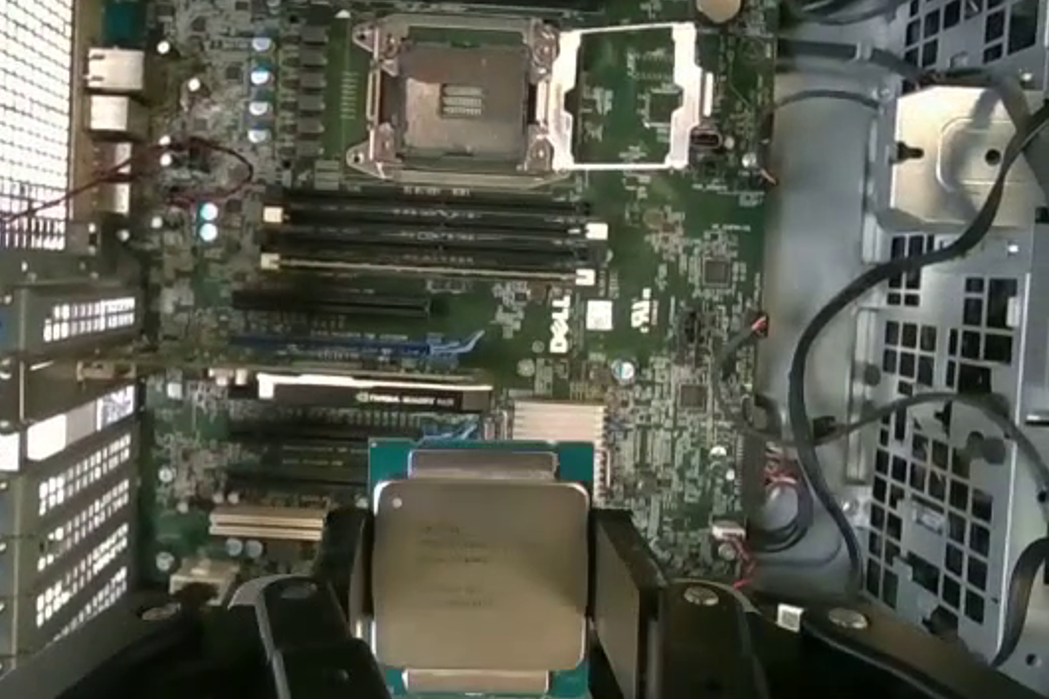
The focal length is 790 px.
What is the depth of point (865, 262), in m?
0.38
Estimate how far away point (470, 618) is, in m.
0.16
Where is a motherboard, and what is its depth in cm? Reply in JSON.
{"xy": [450, 200], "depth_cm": 35.7}
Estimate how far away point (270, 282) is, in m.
0.36
